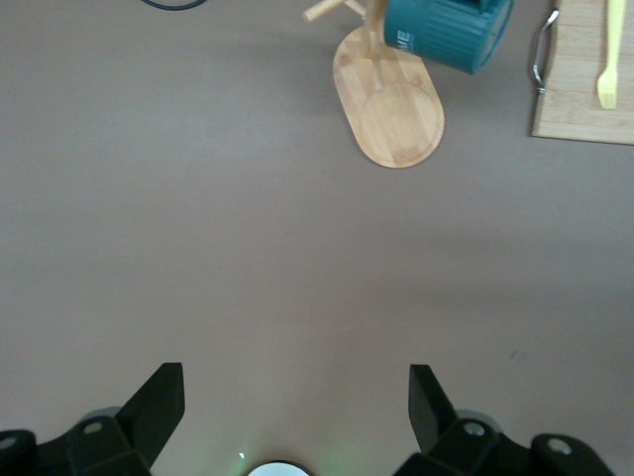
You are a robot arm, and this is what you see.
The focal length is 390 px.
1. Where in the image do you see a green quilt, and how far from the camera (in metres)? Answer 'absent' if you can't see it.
absent
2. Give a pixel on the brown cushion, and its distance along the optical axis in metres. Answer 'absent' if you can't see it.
absent
3. Point to the cup, then give the depth in metres. Answer 'absent' if you can't see it.
446,33, 0.35 m
